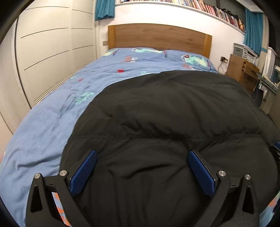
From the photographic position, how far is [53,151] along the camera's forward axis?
19.2 centimetres

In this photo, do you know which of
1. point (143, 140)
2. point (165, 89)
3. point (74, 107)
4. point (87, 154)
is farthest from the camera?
point (74, 107)

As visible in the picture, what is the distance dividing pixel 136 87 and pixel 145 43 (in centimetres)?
150.8

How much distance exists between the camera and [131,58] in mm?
913

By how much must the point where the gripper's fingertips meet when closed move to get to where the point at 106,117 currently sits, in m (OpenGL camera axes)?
(-0.046, 0.037, -0.004)

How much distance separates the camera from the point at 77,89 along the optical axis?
1.411ft

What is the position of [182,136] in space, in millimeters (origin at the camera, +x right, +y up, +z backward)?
(44, -19, -111)

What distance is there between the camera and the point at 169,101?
0.425 feet

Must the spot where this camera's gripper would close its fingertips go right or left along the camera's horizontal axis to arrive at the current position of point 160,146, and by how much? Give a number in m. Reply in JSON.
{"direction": "right", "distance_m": 0.020}

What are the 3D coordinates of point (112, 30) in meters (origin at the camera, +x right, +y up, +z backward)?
(-0.452, 1.327, -1.171)

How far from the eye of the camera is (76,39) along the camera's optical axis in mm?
879

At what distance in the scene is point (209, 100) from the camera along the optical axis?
0.403 ft

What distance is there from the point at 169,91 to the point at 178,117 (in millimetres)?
47

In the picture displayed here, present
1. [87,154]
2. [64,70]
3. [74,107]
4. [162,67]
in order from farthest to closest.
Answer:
[64,70] → [162,67] → [74,107] → [87,154]

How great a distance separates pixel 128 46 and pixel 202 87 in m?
1.604

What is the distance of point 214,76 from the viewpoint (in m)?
0.169

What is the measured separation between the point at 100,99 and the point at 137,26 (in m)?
1.608

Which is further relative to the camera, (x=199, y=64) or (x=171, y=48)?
(x=171, y=48)

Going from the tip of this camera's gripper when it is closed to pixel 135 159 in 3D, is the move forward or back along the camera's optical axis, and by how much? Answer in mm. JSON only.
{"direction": "back", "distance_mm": 31}

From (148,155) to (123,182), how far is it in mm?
36

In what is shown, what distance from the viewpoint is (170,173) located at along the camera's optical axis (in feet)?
0.293

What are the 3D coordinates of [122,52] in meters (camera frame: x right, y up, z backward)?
(-0.211, 0.711, -0.997)

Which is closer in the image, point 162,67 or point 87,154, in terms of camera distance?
point 87,154

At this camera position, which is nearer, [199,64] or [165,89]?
[165,89]

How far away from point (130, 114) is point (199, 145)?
3.42 inches

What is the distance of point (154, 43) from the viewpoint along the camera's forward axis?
127.7 cm

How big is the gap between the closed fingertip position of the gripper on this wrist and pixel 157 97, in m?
0.066
